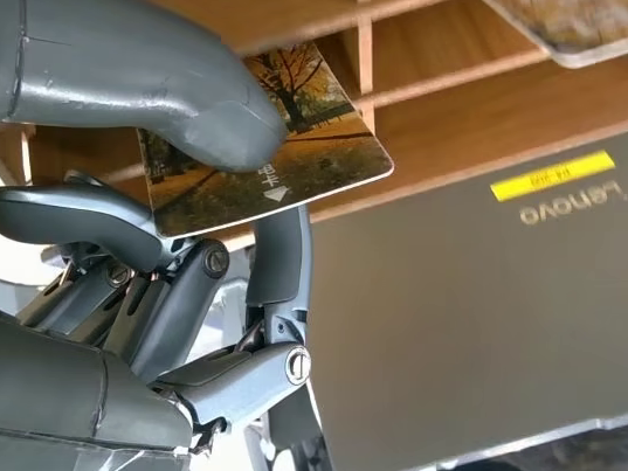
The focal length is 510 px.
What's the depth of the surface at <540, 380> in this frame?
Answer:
0.253 m
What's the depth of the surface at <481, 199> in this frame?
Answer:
0.321 m
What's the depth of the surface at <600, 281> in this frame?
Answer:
0.278 m
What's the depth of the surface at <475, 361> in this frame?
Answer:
0.264 m
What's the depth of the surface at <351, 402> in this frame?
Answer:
0.260 m
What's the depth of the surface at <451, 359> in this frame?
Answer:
0.266 m
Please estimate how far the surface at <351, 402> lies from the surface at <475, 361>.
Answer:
0.067 m
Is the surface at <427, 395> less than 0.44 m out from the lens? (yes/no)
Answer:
yes
